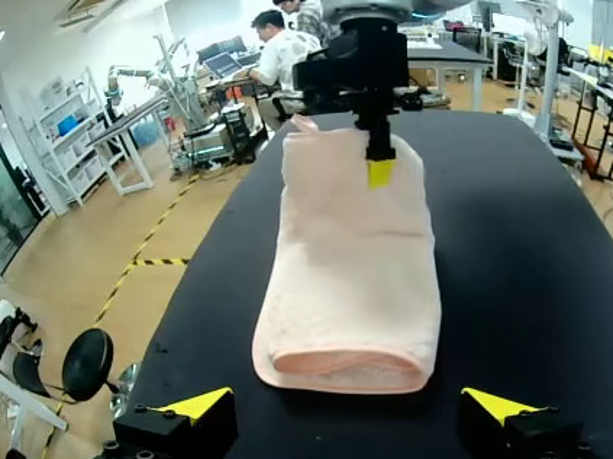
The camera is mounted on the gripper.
**Question:** Pick the farther one: the surface at column 287, row 423 or the surface at column 457, row 87.
[a] the surface at column 287, row 423 [b] the surface at column 457, row 87
**Answer:** b

**Question:** Between the surface at column 287, row 423 and the surface at column 403, row 304, what's the distance?
[a] 0.16 m [b] 0.35 m
**Answer:** a

**Question:** So how far away from us is the surface at column 338, row 91 in this picture?
[a] 0.14 m [b] 0.28 m
**Answer:** b

**Question:** Is the surface at column 403, row 304 nearer the camera than the surface at column 309, row 222, or is it the reverse?
[a] the surface at column 309, row 222 [b] the surface at column 403, row 304
**Answer:** b

